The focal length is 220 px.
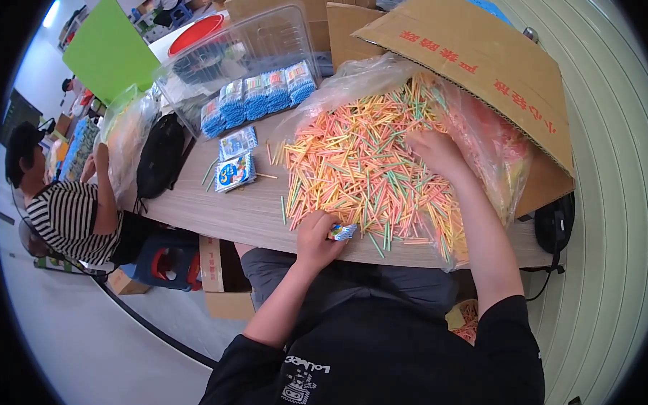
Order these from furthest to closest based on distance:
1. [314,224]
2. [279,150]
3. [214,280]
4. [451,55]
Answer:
[214,280] > [279,150] > [314,224] > [451,55]

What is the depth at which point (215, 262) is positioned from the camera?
83.0 centimetres

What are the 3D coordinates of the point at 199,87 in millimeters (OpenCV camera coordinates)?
(-400, -357, 552)

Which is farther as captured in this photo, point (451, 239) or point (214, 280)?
point (214, 280)

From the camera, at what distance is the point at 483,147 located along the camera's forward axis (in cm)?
34.0

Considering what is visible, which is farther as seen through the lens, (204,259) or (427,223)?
(204,259)

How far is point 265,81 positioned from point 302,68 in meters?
0.10

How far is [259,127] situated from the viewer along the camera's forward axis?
54.8cm

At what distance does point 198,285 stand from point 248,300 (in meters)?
0.50

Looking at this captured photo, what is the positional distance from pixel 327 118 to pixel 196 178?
0.41 m

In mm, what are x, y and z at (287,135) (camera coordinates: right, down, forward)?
(-89, -162, 515)

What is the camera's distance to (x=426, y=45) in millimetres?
241

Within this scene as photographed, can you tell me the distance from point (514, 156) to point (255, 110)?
2.054 feet

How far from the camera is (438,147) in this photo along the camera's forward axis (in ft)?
1.15

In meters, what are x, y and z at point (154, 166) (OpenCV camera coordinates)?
(-0.576, -0.116, 0.585)

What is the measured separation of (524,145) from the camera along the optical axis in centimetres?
31.7

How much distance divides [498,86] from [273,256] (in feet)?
1.89

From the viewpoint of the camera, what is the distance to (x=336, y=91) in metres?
0.39

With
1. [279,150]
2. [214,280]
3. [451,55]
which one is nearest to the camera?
[451,55]

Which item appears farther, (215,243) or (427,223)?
(215,243)

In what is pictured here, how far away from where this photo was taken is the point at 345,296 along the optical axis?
0.46 metres

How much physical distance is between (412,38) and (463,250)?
0.41 meters

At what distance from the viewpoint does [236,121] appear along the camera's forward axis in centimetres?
53.4
